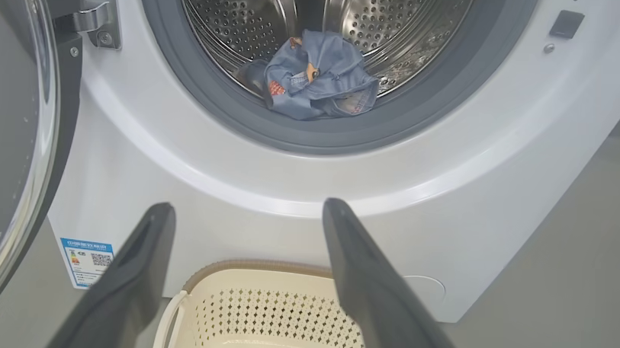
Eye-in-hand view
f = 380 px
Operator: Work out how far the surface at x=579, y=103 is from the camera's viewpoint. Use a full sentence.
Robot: The z-distance from the camera to the surface at x=579, y=103 is 36.5cm.
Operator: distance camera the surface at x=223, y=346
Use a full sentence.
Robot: From the look of it, the surface at x=223, y=346 is 51.4cm from the camera.
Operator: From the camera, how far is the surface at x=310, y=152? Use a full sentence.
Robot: The image puts the surface at x=310, y=152 at a depth of 39.7cm.
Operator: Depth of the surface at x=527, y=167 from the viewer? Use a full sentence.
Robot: From the viewpoint of this photo, the surface at x=527, y=167 is 41.0cm away.
